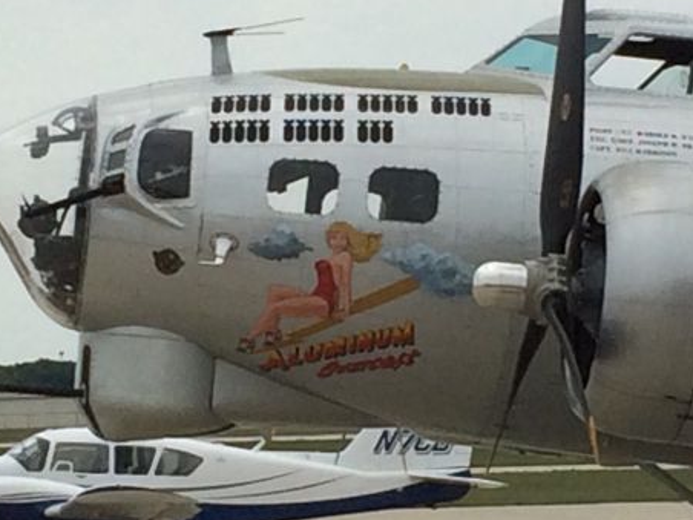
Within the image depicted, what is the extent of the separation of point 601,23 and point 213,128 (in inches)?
99.1

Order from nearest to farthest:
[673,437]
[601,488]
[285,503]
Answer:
[673,437] < [285,503] < [601,488]

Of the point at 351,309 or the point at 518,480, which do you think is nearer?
the point at 351,309

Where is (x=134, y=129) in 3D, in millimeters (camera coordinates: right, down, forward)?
(-1202, -738, 11164)

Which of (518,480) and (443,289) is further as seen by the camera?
(518,480)

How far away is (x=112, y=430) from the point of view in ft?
37.8

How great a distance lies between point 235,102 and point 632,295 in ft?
9.09

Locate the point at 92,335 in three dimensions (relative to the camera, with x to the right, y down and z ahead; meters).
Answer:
(-1.46, 0.43, 11.34)

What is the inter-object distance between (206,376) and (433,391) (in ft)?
4.30

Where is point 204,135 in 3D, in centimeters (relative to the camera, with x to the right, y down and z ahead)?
(-80, -70, 1116)

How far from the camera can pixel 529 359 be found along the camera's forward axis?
429 inches

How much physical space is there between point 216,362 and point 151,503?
14.1 metres

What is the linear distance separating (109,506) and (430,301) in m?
14.4

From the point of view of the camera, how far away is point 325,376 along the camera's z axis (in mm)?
11329

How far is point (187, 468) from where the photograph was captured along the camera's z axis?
26.1 meters

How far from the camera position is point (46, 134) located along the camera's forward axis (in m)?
11.2

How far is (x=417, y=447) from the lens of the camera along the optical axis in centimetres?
2768

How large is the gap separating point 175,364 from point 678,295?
3.04m

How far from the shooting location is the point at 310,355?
36.9ft

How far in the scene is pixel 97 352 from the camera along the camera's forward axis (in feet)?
37.1

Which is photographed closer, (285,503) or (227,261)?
(227,261)

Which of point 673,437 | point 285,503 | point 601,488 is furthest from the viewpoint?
point 601,488

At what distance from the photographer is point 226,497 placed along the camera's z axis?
26.2m
